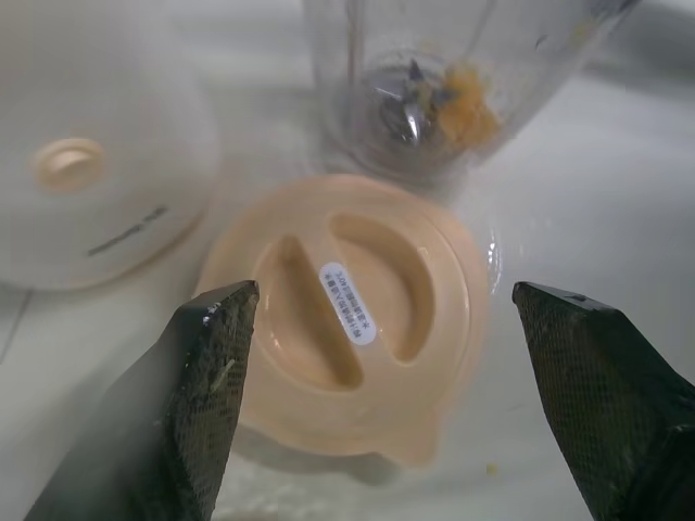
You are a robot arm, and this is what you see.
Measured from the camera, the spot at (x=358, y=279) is 19.7 cm away.
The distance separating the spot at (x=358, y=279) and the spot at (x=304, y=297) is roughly 2.6 cm.
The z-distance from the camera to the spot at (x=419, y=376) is 18.0 cm.
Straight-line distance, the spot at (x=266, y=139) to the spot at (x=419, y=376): 15.4 cm.
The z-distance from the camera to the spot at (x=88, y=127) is 13.9 cm.
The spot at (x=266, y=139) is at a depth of 24.4 cm.
